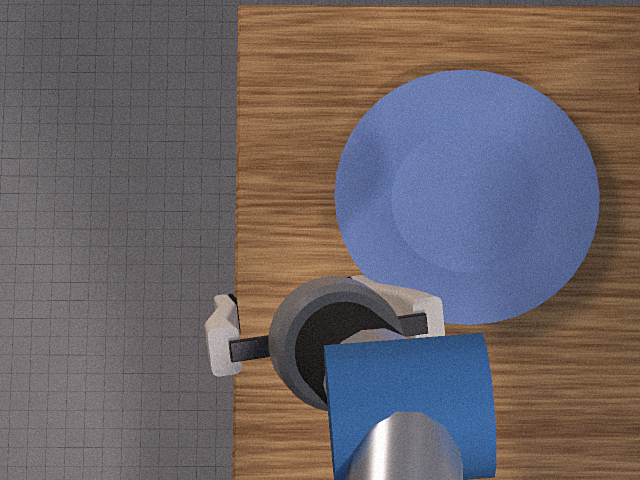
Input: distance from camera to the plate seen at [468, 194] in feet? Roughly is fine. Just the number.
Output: 5
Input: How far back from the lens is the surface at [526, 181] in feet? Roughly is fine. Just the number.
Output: 5
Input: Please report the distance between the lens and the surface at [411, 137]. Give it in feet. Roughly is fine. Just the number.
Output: 5
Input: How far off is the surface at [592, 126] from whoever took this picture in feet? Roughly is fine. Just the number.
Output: 5
